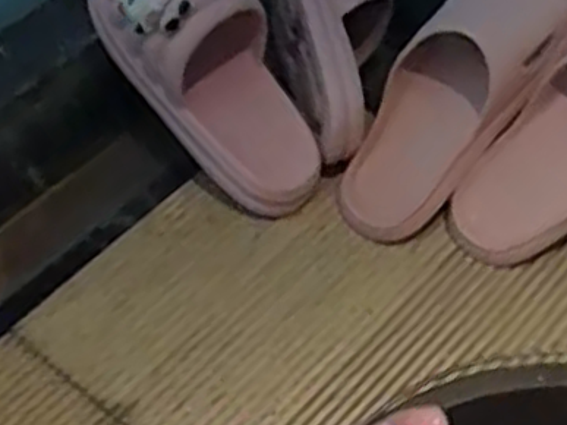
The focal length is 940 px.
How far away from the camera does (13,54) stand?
75.5cm

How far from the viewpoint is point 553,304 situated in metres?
0.687

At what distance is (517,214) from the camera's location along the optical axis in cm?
70.0

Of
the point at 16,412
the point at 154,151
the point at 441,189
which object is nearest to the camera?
the point at 16,412

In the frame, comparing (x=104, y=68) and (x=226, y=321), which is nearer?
(x=226, y=321)

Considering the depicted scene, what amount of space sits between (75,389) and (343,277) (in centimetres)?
21.3

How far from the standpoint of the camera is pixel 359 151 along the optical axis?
0.751 metres

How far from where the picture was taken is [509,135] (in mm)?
711

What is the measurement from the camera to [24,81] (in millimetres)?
744

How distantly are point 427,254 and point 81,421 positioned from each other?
0.282 metres

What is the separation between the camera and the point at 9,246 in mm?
773

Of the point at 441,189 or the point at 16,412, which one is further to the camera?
the point at 441,189

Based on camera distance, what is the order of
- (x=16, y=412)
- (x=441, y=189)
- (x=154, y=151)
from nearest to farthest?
(x=16, y=412) → (x=441, y=189) → (x=154, y=151)

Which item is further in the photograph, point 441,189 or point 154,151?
point 154,151

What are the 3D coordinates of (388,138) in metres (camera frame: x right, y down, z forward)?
(0.082, -0.057, 0.745)

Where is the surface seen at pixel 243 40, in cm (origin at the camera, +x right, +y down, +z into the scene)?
(-3.1, -13.3, 75.3)

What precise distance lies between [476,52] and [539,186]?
0.377 ft

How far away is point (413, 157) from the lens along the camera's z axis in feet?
2.405

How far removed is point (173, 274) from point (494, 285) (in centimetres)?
24.2

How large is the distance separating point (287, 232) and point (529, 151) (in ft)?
0.631

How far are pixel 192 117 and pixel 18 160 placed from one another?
14.2 cm

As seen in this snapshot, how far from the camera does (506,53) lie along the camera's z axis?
2.353 feet

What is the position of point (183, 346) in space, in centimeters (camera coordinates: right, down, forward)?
(-7.2, 9.6, 67.0)
